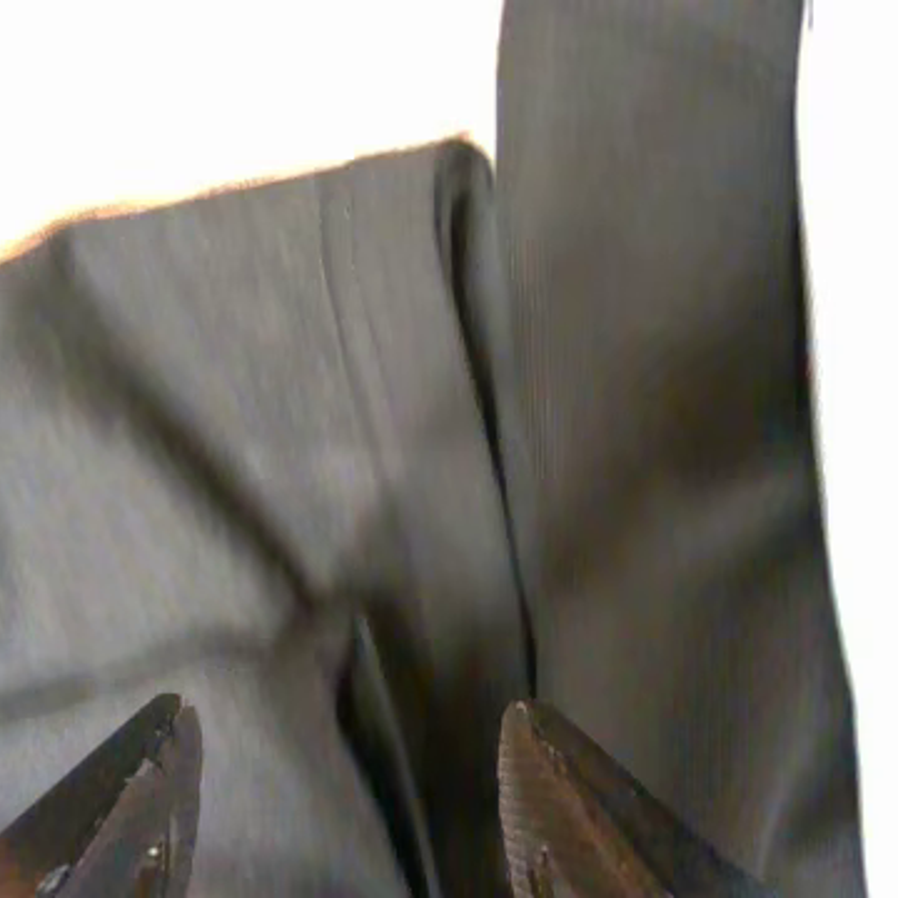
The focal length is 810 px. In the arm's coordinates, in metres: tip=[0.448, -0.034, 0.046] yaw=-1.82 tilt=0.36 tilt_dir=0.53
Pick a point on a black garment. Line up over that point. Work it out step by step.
Black garment: pixel (407, 397)
Where the gripper would land: (421, 594)
Error right in the image ≈ -0.003 m
Error up in the image ≈ 0.034 m
Image right, in the arm's axes = (cos(yaw), sin(yaw)) = (cos(-1.82), sin(-1.82)) = (-0.247, -0.969)
Image up, in the arm's axes = (-sin(yaw), cos(yaw)) = (0.969, -0.247)
Move = error right * image right + error up * image up = -0.003 * (-0.247, -0.969) + 0.034 * (0.969, -0.247) = (0.034, -0.005) m
New position = tip + move = (0.448, -0.034) + (0.034, -0.005) = (0.482, -0.039) m
Length of the move = sqrt(0.034^2 + (-0.005)^2) = 0.034 m
Lined up already (within 0.02 m)? 0.034 >= 0.02, so no
